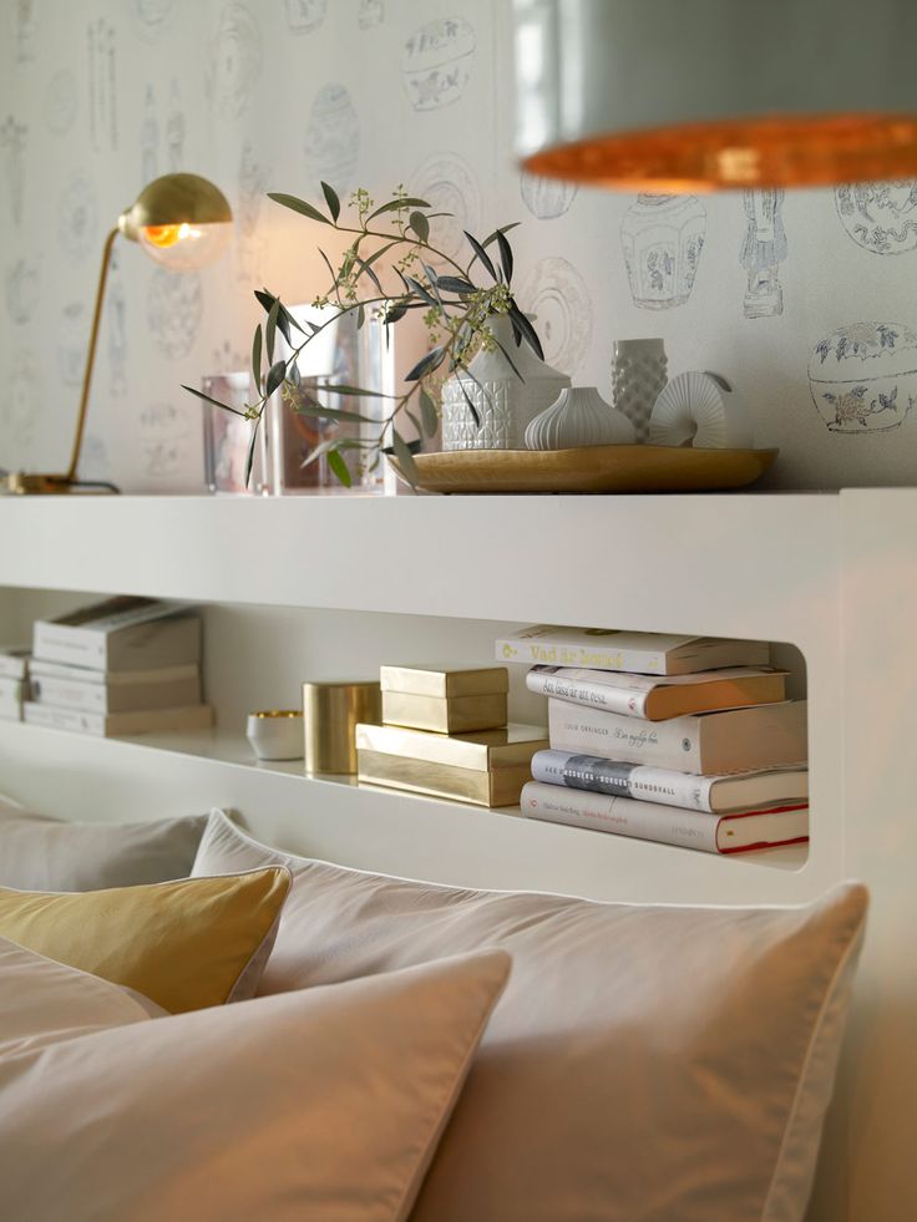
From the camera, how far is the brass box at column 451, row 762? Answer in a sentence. The brass box at column 451, row 762 is at a depth of 2.00 m.
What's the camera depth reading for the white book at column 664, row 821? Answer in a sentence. Along the camera's viewing axis, the white book at column 664, row 821 is 1.80 m out.
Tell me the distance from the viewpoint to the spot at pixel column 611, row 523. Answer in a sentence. The spot at pixel column 611, row 523 appears at a camera distance of 1.80 m.
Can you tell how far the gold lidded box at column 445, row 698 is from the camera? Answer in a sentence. The camera is separated from the gold lidded box at column 445, row 698 by 2.01 m.
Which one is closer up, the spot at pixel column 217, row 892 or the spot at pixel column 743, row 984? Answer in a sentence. Of the spot at pixel column 217, row 892 and the spot at pixel column 743, row 984, the one in front from the camera's view is the spot at pixel column 743, row 984.
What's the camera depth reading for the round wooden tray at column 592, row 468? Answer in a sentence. From the look of it, the round wooden tray at column 592, row 468 is 1.80 m from the camera.
